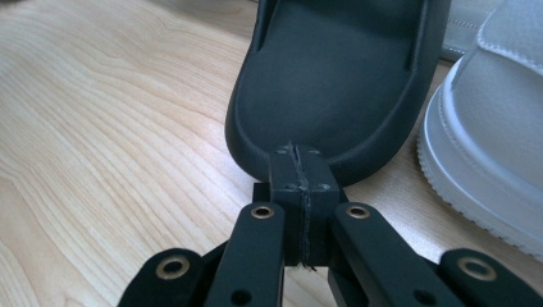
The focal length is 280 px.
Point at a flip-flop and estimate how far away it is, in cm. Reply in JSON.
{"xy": [334, 79], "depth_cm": 11.3}
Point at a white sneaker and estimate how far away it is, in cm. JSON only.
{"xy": [482, 129], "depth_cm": 9.3}
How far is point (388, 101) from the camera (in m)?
0.097
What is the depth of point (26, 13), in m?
0.321
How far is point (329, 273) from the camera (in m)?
0.076
